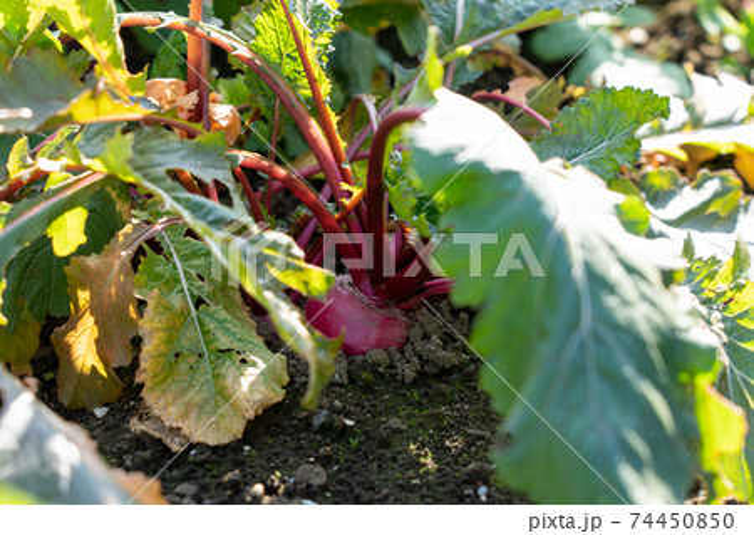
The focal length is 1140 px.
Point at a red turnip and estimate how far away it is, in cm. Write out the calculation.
Position in the image: (357, 319)
Endpoints: (309, 301), (406, 337)
Size in pixels = sqrt((406 - 309)^2 + (337 - 301)^2) = 103 px
True size ≈ 7.5 cm
Distance from the camera = focal length * true size / size in pixels = 1140 * 7.5 / 103 = 83.0 cm
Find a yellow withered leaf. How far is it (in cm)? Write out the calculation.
Position in the image: (98, 324)
Endpoints: (79, 408), (124, 227)
Size in pixels = sqrt((124 - 79)^2 + (408 - 227)^2) = 187 px
True size ≈ 12.9 cm
Distance from the camera = focal length * true size / size in pixels = 1140 * 12.9 / 187 = 78.6 cm
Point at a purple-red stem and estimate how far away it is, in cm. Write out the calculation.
Position in the image: (270, 81)
Endpoints: (126, 15), (344, 195)
Size in pixels = sqrt((344 - 126)^2 + (195 - 15)^2) = 283 px
True size ≈ 20.7 cm
Distance from the camera = focal length * true size / size in pixels = 1140 * 20.7 / 283 = 83.4 cm
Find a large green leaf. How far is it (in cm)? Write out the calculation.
Position in the image: (565, 316)
Endpoints: (444, 91), (655, 500)
Size in pixels = sqrt((655 - 444)^2 + (500 - 91)^2) = 460 px
True size ≈ 24.5 cm
Distance from the camera = focal length * true size / size in pixels = 1140 * 24.5 / 460 = 60.7 cm
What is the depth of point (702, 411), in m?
0.616
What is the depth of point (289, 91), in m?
0.836
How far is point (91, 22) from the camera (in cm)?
73.3
